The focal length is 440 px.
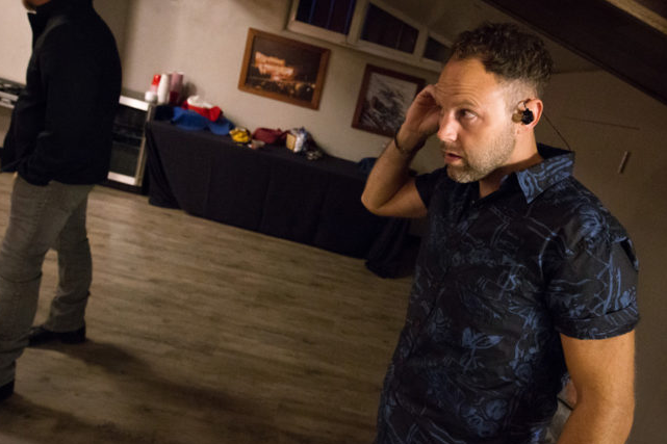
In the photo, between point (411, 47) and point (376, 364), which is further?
point (411, 47)

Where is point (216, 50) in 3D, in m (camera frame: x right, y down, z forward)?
(-1.33, -1.97, 4.99)

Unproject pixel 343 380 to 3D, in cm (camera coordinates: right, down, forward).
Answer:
(6, 92, 260)

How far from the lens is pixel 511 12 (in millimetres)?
1311

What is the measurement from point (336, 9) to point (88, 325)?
13.0 feet

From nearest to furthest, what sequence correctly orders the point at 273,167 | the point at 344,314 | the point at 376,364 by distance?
1. the point at 376,364
2. the point at 344,314
3. the point at 273,167

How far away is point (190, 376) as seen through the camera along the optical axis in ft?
7.72

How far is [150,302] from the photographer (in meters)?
2.91

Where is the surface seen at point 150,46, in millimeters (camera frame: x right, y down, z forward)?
(-2079, -2006, 4997)

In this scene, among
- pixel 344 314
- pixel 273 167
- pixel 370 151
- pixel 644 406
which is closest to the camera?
pixel 644 406

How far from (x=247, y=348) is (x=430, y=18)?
340 centimetres

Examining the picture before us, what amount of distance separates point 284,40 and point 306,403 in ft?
13.0

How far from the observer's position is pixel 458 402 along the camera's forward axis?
960 millimetres

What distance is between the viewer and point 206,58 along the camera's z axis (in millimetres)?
5021

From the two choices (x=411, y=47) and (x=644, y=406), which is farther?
(x=411, y=47)

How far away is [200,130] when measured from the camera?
4.63 meters

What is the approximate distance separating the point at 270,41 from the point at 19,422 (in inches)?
165

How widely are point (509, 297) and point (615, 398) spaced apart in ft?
0.80

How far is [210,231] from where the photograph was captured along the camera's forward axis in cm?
429

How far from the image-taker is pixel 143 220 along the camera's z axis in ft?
13.5

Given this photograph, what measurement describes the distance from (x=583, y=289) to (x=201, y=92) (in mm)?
5051

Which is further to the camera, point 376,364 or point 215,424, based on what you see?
point 376,364

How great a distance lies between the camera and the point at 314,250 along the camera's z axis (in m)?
4.43
